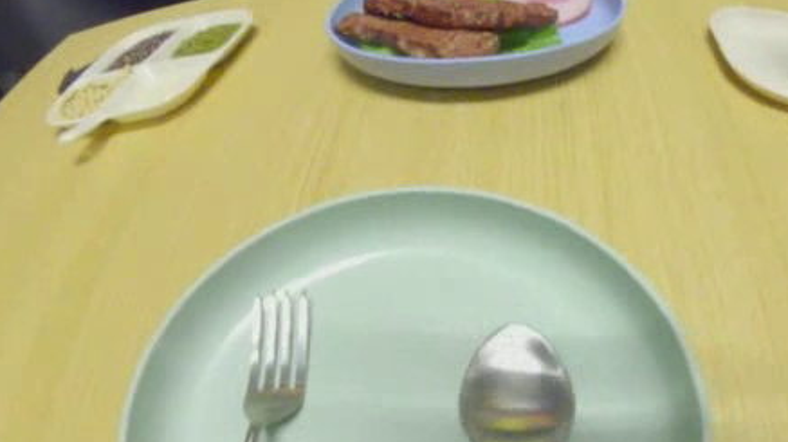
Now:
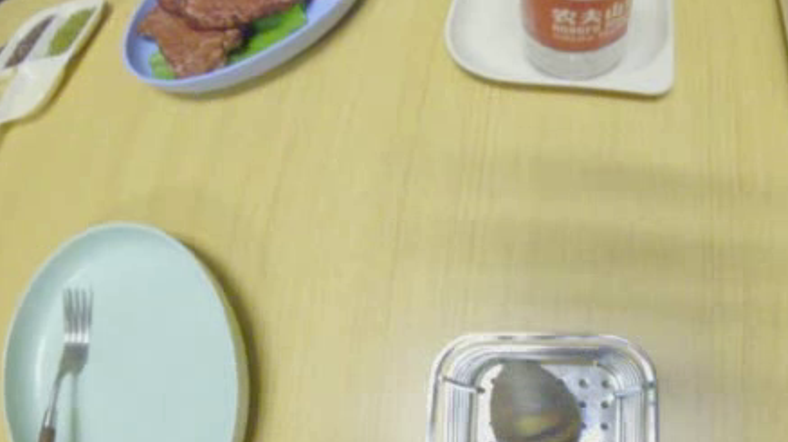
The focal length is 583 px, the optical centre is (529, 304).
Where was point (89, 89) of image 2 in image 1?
[252, 91]
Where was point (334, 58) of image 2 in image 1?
[610, 76]
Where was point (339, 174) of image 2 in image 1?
[683, 172]
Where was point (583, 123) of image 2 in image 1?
out of view
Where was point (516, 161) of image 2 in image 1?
out of view
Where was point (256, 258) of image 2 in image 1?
[611, 253]
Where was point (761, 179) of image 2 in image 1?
out of view
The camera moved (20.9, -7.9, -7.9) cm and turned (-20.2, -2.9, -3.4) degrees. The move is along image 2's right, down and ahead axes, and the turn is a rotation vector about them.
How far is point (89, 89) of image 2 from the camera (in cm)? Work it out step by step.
Same point in image 1: (252, 91)
Lens distortion: too large to triangulate
Depth ≈ 34.6 cm
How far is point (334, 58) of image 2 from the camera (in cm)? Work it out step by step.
Same point in image 1: (610, 76)
Lens distortion: too large to triangulate
Depth ≈ 33.5 cm
